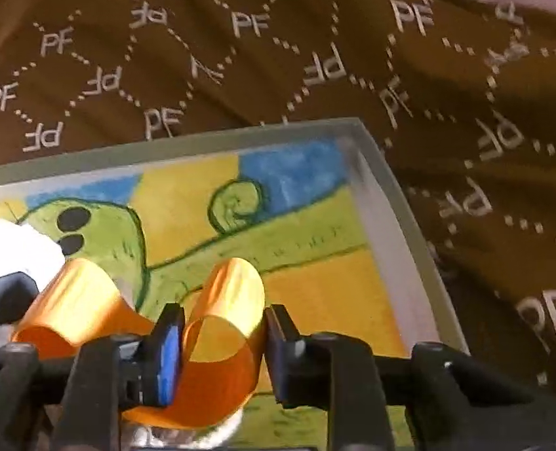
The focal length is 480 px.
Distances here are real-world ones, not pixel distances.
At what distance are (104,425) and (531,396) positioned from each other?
0.219 feet

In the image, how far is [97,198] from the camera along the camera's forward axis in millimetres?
311

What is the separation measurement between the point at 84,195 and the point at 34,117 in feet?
0.337

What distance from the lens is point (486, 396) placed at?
75mm

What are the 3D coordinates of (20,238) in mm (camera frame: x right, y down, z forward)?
(-104, 6, 179)

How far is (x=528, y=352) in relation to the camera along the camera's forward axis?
0.181m

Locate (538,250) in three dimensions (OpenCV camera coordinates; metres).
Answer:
(0.128, 0.014, 0.214)

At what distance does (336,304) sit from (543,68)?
177 millimetres

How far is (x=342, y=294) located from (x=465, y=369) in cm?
16.5

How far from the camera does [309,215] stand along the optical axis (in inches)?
11.46

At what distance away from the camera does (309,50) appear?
0.362 metres

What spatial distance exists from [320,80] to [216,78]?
0.080 metres

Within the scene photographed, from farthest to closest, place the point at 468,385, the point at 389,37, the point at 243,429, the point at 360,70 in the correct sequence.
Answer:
1. the point at 360,70
2. the point at 389,37
3. the point at 243,429
4. the point at 468,385

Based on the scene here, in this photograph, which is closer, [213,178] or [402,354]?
[402,354]

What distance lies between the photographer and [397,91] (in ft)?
1.011

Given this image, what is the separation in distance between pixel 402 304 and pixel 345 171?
108 millimetres

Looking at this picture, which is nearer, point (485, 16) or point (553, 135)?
point (553, 135)

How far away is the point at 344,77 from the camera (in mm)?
348

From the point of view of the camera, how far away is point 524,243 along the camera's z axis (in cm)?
22.2

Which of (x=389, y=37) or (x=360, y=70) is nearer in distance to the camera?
(x=389, y=37)

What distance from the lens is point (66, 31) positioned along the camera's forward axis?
38.3cm

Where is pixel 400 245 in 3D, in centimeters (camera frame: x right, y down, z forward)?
(6.2, 1.1, 24.0)

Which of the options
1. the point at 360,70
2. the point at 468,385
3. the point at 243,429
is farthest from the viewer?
the point at 360,70
